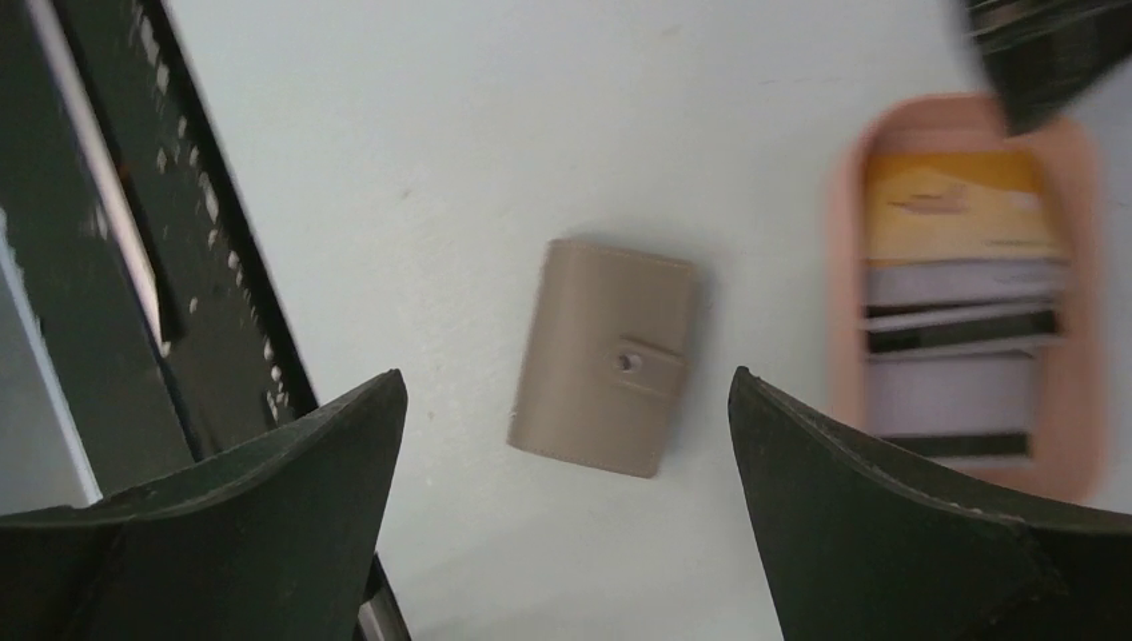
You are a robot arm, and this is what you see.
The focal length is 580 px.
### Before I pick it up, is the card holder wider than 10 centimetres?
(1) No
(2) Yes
1

